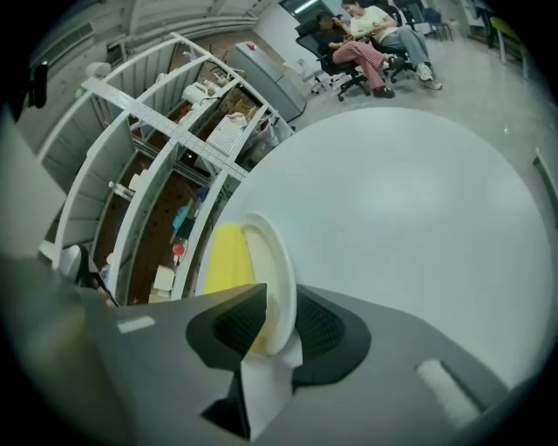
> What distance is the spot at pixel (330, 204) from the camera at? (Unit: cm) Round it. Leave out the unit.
12
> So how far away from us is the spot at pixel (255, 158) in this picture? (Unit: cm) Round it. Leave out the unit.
118
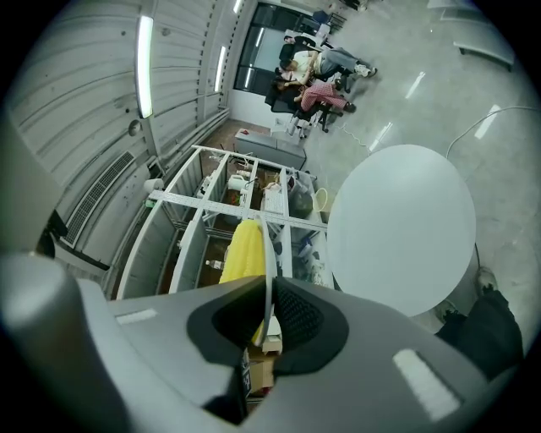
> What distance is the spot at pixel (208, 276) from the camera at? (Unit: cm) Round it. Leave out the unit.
129
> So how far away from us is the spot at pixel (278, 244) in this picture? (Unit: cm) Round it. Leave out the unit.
121
